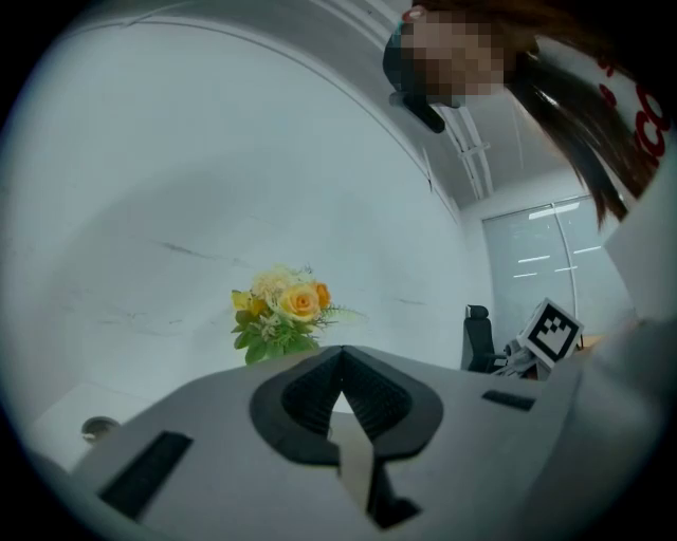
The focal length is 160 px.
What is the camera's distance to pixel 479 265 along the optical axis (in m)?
1.433

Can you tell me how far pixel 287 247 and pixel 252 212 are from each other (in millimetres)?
93

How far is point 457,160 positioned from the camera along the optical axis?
1.156 metres

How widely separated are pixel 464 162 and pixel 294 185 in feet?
5.265

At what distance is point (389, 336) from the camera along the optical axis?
1.678ft

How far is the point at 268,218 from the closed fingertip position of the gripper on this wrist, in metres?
0.267

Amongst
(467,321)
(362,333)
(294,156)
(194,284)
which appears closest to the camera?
(194,284)

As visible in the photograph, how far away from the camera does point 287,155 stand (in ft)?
1.024

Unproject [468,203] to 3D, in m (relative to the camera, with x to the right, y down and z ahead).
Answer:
(1.582, -0.825, 1.567)

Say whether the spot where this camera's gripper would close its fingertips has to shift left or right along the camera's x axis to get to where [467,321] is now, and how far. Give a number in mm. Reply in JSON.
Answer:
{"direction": "right", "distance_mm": 1200}

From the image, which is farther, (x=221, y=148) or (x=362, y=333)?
(x=362, y=333)

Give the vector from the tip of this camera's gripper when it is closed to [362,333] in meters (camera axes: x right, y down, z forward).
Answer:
(0.057, 0.128, 0.325)

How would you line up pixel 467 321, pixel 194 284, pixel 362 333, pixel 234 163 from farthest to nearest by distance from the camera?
pixel 467 321 > pixel 362 333 > pixel 234 163 > pixel 194 284

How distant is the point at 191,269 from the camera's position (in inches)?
7.36

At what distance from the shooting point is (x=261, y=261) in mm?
263

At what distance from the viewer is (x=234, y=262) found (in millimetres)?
229

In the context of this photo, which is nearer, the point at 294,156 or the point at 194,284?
the point at 194,284

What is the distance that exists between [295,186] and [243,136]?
0.158 meters

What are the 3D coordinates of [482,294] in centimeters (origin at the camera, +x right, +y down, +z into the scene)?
(156.9, 26.4, 139.1)

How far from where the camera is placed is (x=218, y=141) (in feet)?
0.693

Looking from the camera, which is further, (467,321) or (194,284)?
(467,321)

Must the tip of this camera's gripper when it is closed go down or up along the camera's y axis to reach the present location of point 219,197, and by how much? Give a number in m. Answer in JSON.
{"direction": "up", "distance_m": 0.179}

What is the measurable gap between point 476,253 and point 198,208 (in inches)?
85.72

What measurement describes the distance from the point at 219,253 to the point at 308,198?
22.2 cm

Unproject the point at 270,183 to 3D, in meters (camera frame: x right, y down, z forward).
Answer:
(-0.139, -0.175, 0.283)

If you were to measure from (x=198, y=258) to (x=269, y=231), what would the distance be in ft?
0.423

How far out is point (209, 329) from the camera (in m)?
0.195
